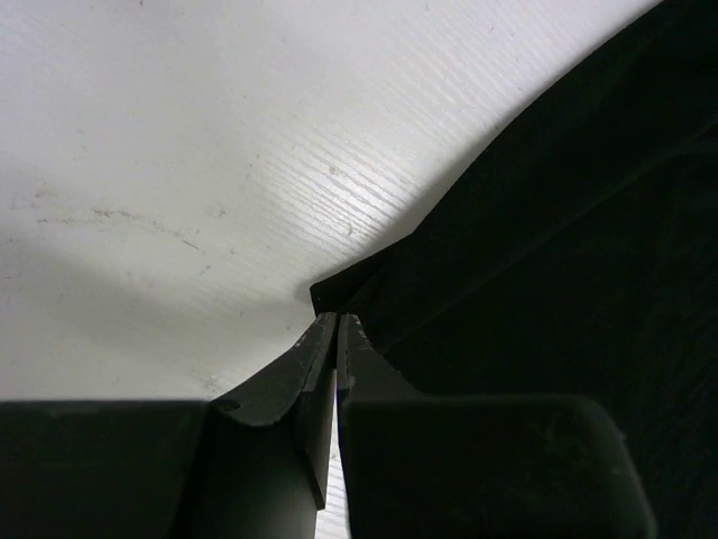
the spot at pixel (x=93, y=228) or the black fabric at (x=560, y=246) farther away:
black fabric at (x=560, y=246)
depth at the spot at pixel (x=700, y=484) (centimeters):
29
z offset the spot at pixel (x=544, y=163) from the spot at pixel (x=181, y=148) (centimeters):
5
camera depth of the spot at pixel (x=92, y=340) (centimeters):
15
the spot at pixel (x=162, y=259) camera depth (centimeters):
16
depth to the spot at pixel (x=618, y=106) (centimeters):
22
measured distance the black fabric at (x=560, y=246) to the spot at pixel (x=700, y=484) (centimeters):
21
